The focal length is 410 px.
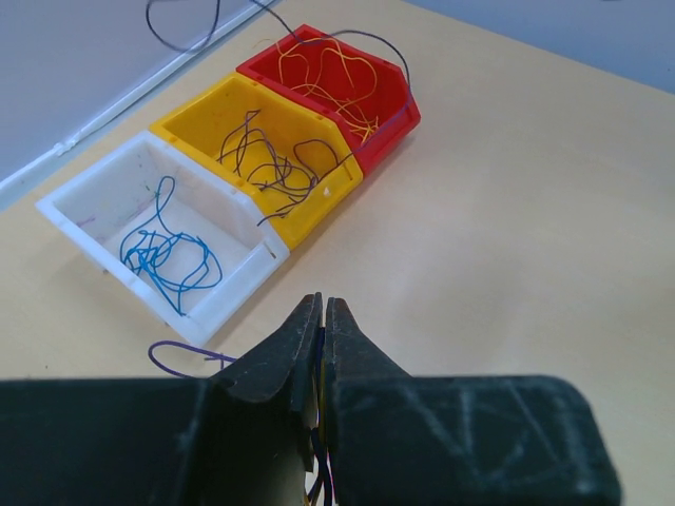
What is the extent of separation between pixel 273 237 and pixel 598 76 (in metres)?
0.553

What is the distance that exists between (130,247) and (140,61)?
28.4cm

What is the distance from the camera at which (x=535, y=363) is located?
1.218ft

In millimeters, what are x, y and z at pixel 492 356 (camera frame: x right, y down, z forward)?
(137, 89, 373)

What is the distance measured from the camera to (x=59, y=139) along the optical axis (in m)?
0.495

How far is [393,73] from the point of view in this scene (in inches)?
18.26

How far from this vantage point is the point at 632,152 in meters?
0.518

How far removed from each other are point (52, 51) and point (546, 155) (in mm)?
580

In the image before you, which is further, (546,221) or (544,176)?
(544,176)

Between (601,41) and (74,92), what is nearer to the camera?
(74,92)

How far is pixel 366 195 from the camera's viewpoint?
18.28 inches

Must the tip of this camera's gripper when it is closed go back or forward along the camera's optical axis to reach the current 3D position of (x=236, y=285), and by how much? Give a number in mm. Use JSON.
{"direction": "forward", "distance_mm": 208}

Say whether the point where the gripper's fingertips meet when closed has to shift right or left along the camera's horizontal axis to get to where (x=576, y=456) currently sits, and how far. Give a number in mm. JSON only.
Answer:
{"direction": "right", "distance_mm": 24}

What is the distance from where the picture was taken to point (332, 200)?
16.37 inches

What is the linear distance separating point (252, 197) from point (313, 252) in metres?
0.094

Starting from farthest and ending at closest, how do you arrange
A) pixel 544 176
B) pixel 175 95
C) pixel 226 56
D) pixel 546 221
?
pixel 226 56 > pixel 175 95 > pixel 544 176 > pixel 546 221

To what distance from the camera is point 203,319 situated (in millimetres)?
337

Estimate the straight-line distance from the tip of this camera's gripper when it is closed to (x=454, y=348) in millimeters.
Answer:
260

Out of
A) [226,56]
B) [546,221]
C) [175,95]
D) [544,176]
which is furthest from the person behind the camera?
[226,56]

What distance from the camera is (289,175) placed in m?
0.469

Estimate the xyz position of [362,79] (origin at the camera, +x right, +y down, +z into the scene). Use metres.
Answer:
(0.026, -0.213, 0.489)

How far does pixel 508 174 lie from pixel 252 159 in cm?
30.4

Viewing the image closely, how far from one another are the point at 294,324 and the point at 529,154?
49.0 centimetres

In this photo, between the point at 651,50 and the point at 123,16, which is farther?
the point at 651,50

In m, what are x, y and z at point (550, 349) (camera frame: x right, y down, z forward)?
(0.194, 0.084, 0.378)

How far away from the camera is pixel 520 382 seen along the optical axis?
1.36 inches

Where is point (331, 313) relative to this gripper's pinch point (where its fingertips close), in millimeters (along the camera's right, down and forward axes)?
(3, 0, -28)
